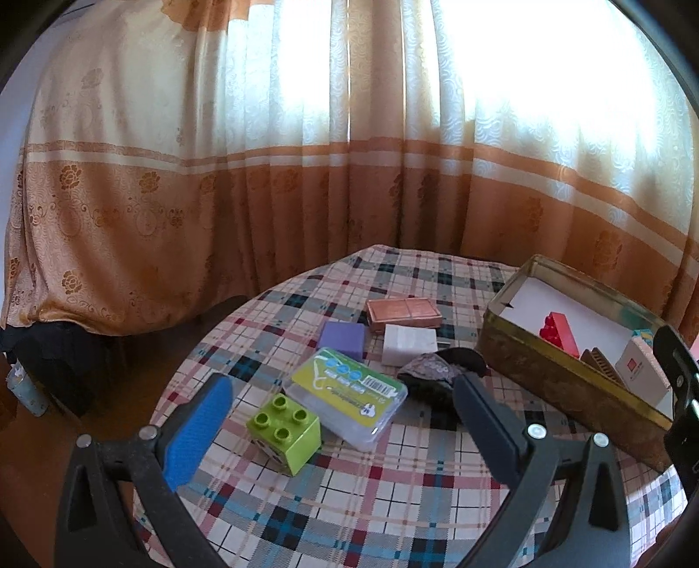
(1) What's the distance to the purple block at (343,339) from the camera position? Use a full sentence.
Solution: The purple block at (343,339) has a depth from the camera of 9 inches.
(2) camera to the green label at (345,396) distance pls
Use a full sentence.
Solution: Measured from the camera, the green label at (345,396) is 7 inches away.
(3) Is the separation between the surface at (560,315) and the camera under 4 inches? True or false?
Solution: false
(4) Next: depth of the white block at (409,345) minus depth of the plaid table at (393,503). Use a full sentence.
Solution: Relative to the camera, the white block at (409,345) is deeper than the plaid table at (393,503) by 4 inches.
